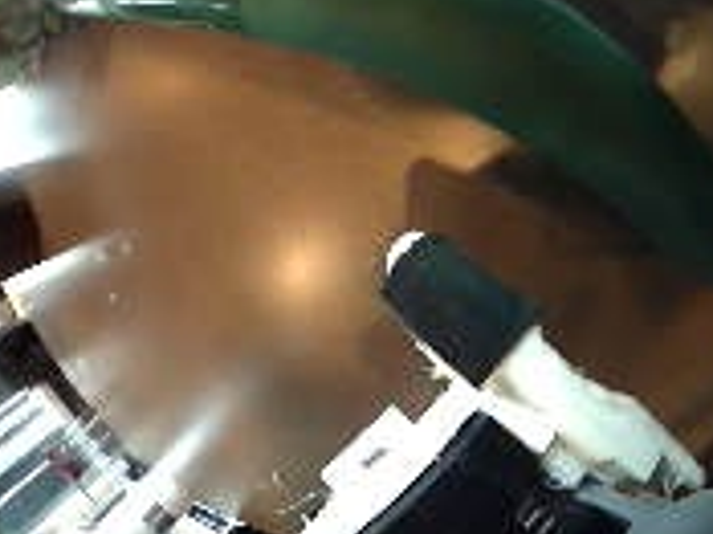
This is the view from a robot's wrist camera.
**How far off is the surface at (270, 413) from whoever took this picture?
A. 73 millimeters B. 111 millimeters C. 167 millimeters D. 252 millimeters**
C. 167 millimeters

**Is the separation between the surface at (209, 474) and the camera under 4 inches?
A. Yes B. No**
B. No

